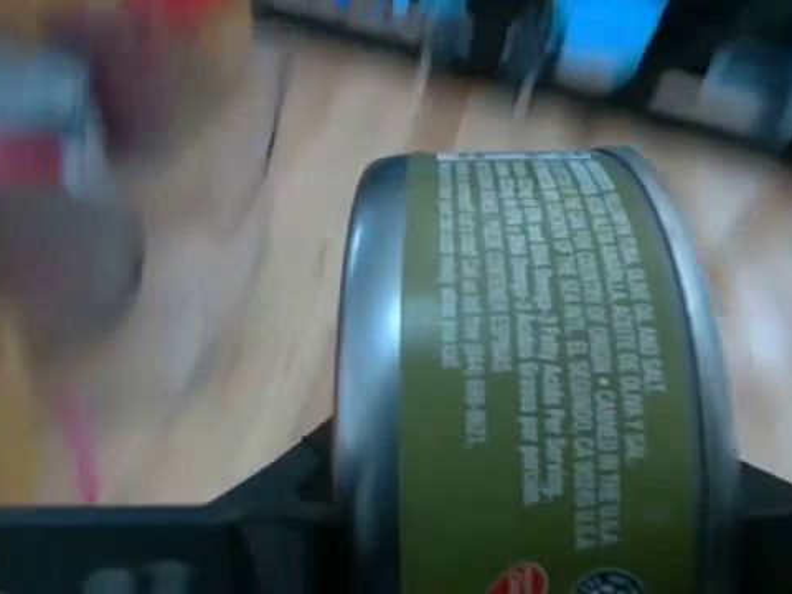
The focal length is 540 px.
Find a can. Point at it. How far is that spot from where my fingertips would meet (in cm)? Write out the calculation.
Where the fingertips would meet: at (485, 396), depth ≈ 11.0 cm
Can: at (537, 467), depth ≈ 5.8 cm
Forward = object depth - fingertip depth = 5.8 - 11.0 = -5.2 cm
Right of the fingertips ≈ 0.1 cm
Down from the fingertips ≈ -0.1 cm
Distance = sqrt(forward^2 + right^2 + down^2) = sqrt((-5.2)^2 + 0.1^2 + (-0.1)^2) = 5.2 cm
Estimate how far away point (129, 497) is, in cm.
19.4
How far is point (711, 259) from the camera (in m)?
0.39
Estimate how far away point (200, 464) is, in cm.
20.8
